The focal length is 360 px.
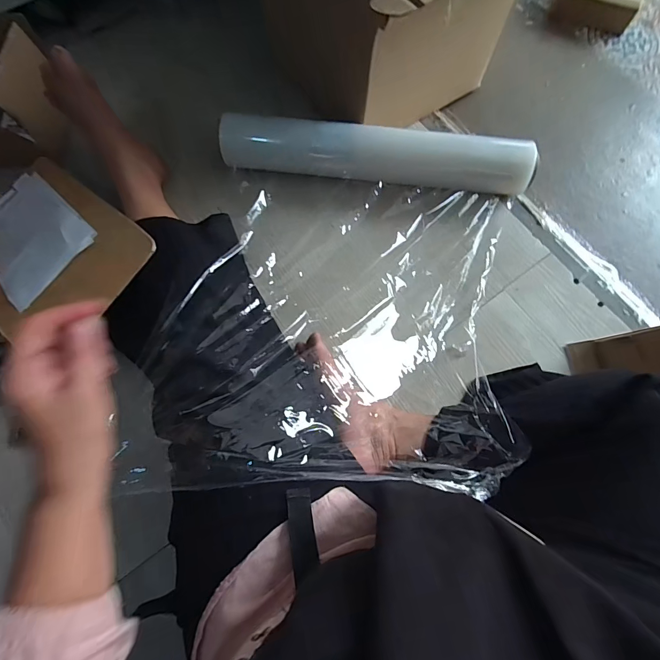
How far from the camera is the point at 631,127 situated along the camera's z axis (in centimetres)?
69.9

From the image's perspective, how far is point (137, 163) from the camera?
0.59 metres

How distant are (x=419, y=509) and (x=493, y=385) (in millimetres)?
318

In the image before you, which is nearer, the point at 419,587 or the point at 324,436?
the point at 419,587

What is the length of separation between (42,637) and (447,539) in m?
0.25

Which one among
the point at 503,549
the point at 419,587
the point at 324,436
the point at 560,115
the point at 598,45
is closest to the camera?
the point at 419,587

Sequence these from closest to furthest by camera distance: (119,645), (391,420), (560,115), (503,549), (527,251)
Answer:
(503,549) < (119,645) < (391,420) < (527,251) < (560,115)

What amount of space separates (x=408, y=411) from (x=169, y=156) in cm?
60.7

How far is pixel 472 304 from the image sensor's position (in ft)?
1.85

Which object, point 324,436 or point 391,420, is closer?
point 324,436

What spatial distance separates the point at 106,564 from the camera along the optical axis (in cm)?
26.7

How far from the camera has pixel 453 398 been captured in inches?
20.41

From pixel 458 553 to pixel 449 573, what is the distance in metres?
0.02

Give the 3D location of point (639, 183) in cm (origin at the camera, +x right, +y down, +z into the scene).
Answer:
(57.8, -27.3, 65.2)

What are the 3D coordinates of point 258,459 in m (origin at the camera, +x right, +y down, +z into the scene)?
(-0.073, 0.134, 0.380)

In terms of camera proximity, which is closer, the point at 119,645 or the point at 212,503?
the point at 119,645

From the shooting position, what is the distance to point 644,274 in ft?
1.96

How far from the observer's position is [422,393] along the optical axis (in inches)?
20.40

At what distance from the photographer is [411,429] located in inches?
18.42

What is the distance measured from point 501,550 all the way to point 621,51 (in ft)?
3.50

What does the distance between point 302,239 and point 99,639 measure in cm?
48.2

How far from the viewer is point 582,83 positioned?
734mm

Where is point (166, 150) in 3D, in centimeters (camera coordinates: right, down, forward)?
(-29.6, -32.5, 67.7)
